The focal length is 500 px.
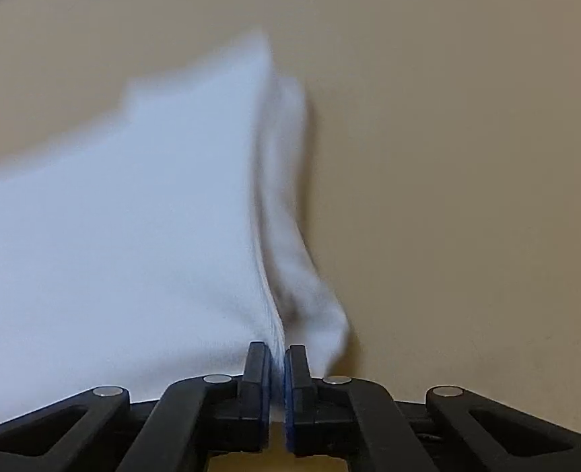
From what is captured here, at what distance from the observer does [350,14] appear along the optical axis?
1.257ft

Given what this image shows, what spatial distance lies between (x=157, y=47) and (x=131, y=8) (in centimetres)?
17.0

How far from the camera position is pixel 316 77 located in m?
0.34

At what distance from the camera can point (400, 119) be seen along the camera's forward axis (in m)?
0.29

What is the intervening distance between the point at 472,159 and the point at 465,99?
4.9 cm

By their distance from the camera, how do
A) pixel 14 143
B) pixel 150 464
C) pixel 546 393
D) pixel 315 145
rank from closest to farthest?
pixel 150 464
pixel 546 393
pixel 315 145
pixel 14 143

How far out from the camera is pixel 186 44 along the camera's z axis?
456 mm

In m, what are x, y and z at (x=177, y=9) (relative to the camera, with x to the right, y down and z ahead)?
(-0.128, -0.259, 0.527)

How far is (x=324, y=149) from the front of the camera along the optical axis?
29.6 cm

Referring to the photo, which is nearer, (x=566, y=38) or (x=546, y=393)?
(x=546, y=393)

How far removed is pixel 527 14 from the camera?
1.013ft

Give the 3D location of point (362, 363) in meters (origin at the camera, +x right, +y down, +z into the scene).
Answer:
(0.030, 0.053, 0.208)

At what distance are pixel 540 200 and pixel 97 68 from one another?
1.542 feet

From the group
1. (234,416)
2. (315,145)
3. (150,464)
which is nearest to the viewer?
(150,464)

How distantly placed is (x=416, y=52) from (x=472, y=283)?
0.601ft

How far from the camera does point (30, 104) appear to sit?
531 millimetres

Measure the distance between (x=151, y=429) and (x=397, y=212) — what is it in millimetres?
193

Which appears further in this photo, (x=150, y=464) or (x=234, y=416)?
(x=234, y=416)

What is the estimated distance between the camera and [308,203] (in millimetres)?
275

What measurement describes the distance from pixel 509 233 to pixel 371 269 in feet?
0.22

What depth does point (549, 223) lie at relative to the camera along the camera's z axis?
0.702 ft

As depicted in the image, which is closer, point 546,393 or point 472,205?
point 546,393

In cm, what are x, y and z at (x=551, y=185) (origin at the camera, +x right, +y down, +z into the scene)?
(12.8, -2.5, 22.5)
